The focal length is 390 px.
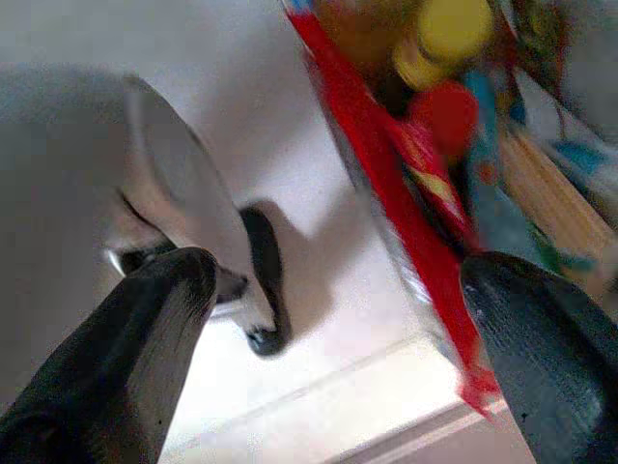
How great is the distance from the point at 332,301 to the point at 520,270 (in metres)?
0.505

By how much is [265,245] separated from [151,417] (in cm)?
46.7

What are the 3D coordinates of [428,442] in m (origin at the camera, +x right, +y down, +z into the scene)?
(0.176, 0.317, 0.576)

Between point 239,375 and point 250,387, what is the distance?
0.078 feet

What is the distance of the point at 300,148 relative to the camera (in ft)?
1.802

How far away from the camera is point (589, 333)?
63 mm

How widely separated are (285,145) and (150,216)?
0.367 meters

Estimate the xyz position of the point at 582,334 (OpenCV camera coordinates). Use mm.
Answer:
(44, 17, 63)

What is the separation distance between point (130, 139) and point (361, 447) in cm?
58.0

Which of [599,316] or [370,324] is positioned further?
[370,324]

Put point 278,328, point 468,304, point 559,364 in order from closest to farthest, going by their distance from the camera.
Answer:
point 559,364 → point 468,304 → point 278,328

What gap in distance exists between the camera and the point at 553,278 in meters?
0.077

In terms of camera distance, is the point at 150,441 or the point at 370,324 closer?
the point at 150,441

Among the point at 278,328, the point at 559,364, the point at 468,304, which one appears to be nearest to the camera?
the point at 559,364

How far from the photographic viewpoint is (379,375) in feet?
1.910

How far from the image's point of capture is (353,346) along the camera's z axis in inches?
22.95

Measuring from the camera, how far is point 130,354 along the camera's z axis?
0.062m

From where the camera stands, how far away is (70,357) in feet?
0.198

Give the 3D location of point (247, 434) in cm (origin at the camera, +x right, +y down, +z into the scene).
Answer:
(-9.3, 31.2, 58.8)

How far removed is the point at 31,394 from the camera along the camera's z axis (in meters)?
0.057

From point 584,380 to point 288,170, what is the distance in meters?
0.509

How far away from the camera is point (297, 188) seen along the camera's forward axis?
1.830 feet
